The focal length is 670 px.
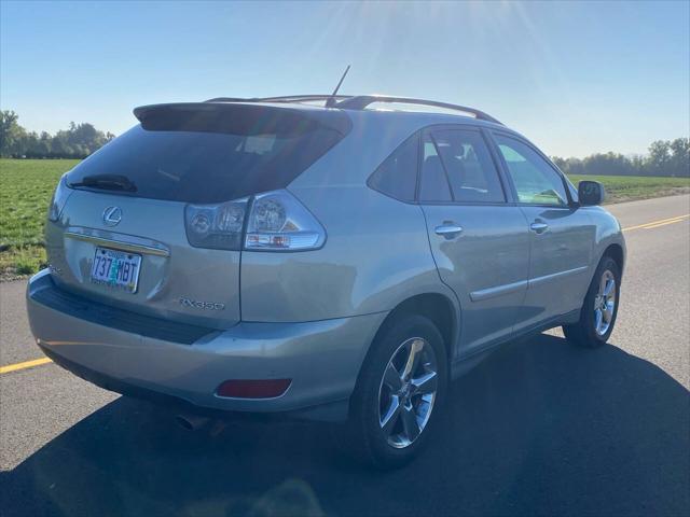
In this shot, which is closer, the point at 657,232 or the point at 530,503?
the point at 530,503

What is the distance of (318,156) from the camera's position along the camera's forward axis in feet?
9.50

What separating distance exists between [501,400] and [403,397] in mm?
1190

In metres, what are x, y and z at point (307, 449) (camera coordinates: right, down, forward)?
(-0.19, 0.99, 3.46)

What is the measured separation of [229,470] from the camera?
3201 millimetres

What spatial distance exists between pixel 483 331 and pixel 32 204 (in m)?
17.1

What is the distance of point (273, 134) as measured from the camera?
295 cm

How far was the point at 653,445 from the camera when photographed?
3691 millimetres

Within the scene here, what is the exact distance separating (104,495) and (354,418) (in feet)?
3.78

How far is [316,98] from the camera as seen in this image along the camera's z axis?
3.94m

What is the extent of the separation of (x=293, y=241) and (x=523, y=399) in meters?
2.32

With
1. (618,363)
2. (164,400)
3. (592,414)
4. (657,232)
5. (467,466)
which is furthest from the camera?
(657,232)

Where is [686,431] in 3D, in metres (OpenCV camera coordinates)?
(2.00, 1.01, 3.91)

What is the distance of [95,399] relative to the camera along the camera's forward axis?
4.00 meters

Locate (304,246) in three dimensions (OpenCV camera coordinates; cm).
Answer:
(-16, -5, 270)

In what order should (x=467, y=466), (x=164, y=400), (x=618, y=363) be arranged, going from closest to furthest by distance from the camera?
(x=164, y=400)
(x=467, y=466)
(x=618, y=363)

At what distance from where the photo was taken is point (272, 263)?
2.64m

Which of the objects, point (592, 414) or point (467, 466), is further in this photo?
point (592, 414)

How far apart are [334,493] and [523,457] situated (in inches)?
42.3

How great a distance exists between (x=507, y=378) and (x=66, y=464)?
2.89 metres

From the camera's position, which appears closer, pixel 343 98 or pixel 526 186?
pixel 343 98

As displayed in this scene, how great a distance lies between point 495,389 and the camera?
4.45m

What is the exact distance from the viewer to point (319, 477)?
3.18m
